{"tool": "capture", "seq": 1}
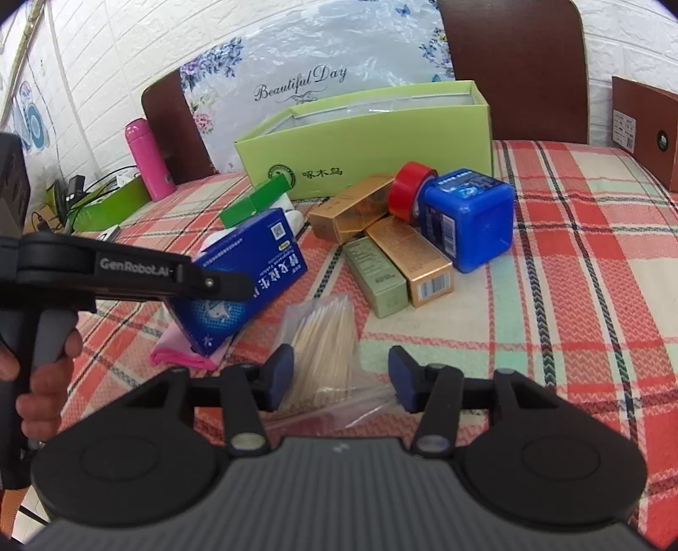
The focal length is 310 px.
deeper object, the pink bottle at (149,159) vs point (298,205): The pink bottle at (149,159).
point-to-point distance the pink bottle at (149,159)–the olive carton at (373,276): 62.3 centimeters.
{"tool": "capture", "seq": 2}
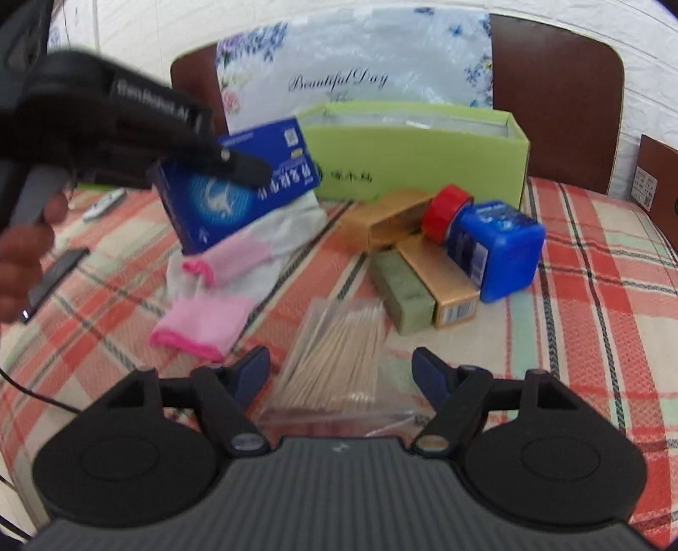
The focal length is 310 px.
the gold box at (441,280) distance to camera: 20.0 centimeters.
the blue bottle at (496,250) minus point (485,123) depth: -17.4 centimeters.
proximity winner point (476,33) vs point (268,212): Point (268,212).
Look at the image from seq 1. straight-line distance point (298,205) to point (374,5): 31.8 centimeters.
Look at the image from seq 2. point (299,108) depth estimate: 48.3 centimeters.
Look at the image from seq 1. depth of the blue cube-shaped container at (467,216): 18.5 centimeters.
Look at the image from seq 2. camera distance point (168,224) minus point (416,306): 17.9 centimeters.
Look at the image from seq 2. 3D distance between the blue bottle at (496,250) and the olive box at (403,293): 6.8 centimeters.
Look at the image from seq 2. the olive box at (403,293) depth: 19.3 centimeters.
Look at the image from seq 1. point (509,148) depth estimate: 34.2 centimeters.
